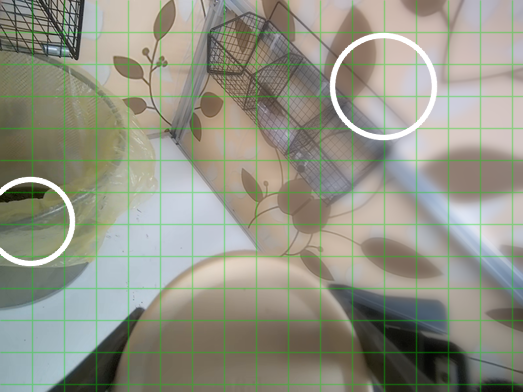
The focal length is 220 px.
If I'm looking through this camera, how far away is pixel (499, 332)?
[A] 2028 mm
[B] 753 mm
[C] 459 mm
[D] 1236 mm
C
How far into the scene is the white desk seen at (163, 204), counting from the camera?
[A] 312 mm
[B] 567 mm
B
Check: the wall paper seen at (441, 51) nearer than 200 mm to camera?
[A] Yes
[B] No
B
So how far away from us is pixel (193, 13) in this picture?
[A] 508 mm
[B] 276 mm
A
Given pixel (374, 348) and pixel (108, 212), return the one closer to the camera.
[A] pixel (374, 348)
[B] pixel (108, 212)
A
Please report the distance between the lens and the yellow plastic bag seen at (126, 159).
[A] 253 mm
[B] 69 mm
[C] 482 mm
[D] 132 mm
A
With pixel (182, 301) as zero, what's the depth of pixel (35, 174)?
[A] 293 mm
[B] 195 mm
A
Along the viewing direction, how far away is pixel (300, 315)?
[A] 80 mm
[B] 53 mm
A
